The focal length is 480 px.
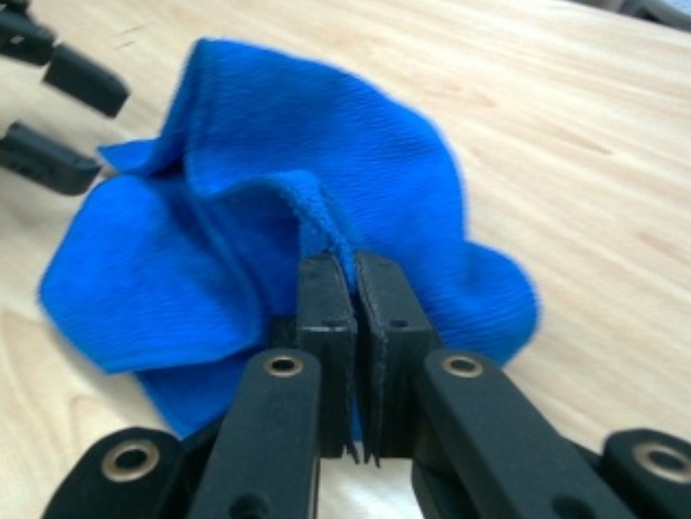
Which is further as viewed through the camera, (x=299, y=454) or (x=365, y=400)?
(x=365, y=400)

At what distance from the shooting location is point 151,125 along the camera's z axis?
10.98 inches

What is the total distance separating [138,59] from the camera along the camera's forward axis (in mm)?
332

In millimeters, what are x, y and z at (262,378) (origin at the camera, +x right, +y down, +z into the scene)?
(-12, 17, 66)

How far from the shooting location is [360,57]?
0.341 m

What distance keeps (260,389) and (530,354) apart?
15.0 centimetres

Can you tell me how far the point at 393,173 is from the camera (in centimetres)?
18.1

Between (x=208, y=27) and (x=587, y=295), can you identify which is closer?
(x=587, y=295)

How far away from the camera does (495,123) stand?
29.2 cm

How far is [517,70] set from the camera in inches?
13.20

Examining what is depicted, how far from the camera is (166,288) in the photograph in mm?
170

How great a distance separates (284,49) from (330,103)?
0.194 metres

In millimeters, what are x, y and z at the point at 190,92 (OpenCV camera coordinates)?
(-59, -63, 175)

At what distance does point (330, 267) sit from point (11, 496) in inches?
5.30

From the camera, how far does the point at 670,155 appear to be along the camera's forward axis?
0.276 meters

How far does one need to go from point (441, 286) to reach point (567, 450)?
3.68 inches

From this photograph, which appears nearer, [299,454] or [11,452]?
[299,454]

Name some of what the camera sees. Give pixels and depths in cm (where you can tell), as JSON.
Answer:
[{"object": "light wooden table", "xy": [628, 175], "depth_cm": 26.3}, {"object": "crumpled blue cloth", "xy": [277, 206]}]
